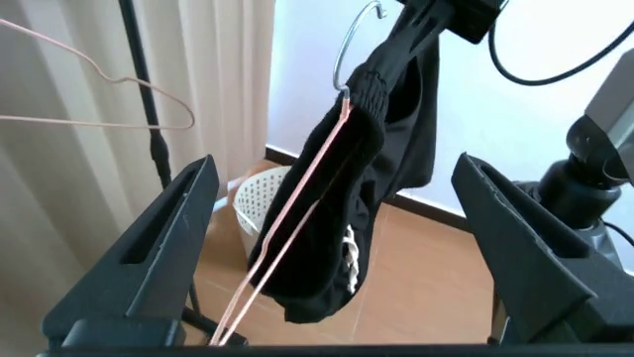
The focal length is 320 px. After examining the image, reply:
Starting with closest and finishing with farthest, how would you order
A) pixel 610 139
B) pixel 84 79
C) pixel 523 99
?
pixel 610 139 → pixel 84 79 → pixel 523 99

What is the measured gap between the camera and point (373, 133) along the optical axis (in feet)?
0.659

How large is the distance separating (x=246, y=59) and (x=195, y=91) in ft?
1.195

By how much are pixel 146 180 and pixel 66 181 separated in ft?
0.942

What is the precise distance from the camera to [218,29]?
115.6cm

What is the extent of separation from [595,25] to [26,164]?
165.4 cm

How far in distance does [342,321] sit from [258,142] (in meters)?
1.041

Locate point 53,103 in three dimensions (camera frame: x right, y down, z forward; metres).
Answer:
(-0.558, -0.158, 0.680)

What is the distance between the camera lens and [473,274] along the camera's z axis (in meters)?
1.434

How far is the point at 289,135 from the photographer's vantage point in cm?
179.3

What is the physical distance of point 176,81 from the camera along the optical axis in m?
1.024

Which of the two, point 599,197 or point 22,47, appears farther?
point 22,47

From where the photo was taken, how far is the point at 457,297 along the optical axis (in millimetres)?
1333

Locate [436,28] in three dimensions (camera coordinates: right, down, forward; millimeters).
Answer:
(99, -123, 263)

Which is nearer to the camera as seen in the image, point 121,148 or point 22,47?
point 22,47

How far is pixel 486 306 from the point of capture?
4.311ft

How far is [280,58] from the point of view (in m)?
1.568

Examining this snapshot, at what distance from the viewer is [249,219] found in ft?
3.804

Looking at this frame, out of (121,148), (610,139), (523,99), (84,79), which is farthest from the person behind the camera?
(523,99)

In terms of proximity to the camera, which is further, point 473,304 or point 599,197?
point 473,304

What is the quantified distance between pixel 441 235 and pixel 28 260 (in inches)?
61.23

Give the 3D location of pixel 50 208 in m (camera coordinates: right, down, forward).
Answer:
(-0.682, 0.081, 0.818)

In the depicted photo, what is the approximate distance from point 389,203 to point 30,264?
1.453 metres
